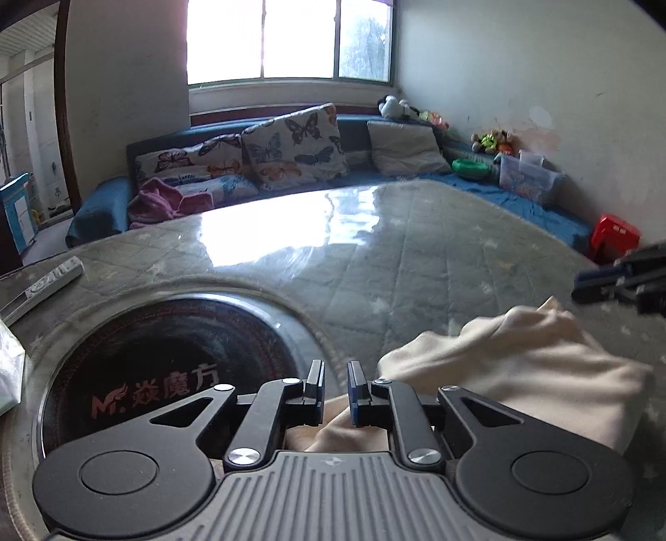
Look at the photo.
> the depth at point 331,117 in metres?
1.72
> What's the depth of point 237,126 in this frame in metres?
1.58
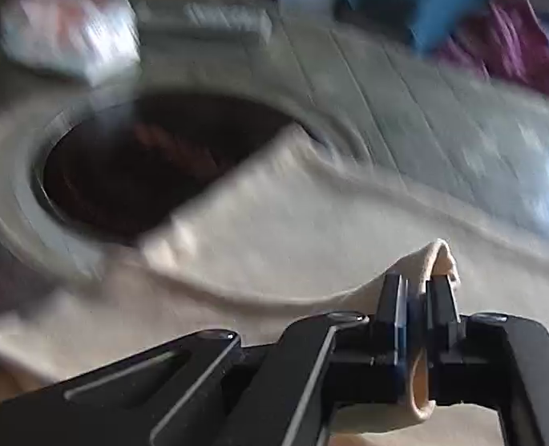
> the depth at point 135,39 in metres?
0.59
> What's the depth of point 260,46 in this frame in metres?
0.65
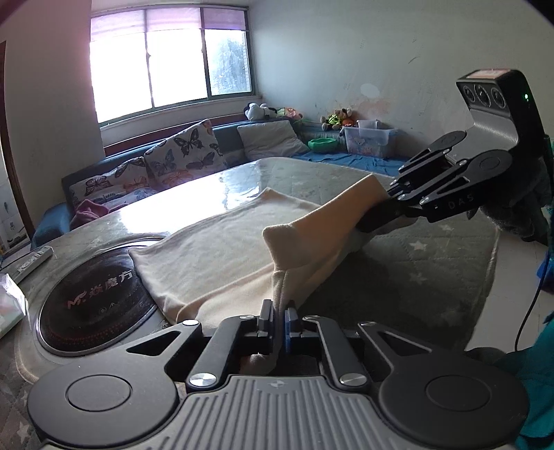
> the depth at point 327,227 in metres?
0.20
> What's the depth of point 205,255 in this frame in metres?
0.33
